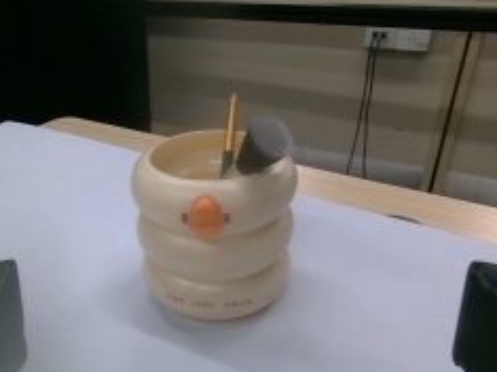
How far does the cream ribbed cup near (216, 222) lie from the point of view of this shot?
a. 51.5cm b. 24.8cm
b
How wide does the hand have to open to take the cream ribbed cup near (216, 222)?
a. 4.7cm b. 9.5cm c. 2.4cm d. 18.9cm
b
